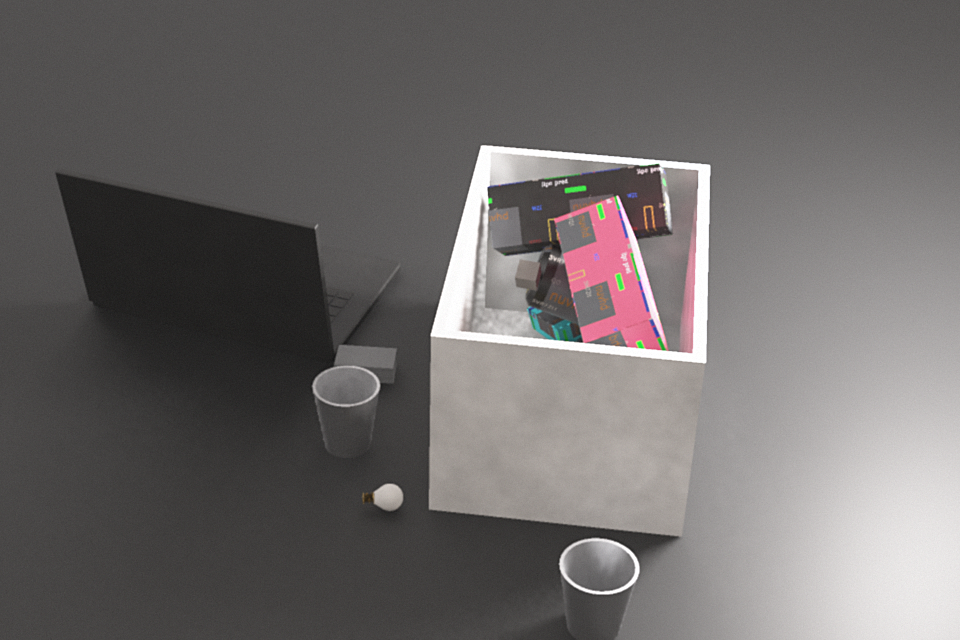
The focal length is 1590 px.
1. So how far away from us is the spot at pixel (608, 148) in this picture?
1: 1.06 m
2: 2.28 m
2
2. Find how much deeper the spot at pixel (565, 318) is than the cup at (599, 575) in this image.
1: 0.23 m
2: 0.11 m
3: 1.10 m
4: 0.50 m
1
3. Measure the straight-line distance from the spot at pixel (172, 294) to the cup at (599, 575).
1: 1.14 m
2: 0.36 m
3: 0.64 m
3
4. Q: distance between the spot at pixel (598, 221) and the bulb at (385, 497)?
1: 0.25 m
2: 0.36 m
2
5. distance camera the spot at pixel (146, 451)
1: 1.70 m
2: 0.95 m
1
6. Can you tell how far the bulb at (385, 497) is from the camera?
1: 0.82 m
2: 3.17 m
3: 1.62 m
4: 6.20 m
3
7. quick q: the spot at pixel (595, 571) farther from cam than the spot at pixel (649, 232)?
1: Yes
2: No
2
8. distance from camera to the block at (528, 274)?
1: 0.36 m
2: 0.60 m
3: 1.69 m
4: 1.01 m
3
